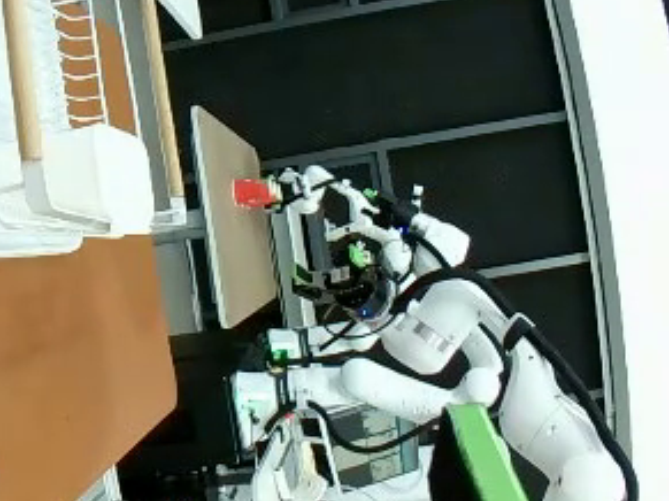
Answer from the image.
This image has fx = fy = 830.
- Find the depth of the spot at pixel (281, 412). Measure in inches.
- 88.3in
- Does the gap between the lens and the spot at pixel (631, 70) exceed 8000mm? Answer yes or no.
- no
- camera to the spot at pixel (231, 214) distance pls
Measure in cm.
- 243.0cm
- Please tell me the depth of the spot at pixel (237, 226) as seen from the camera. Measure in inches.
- 98.9in
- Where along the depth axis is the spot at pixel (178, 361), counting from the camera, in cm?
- 219.5cm
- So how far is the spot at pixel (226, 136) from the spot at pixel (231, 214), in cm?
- 28.5cm
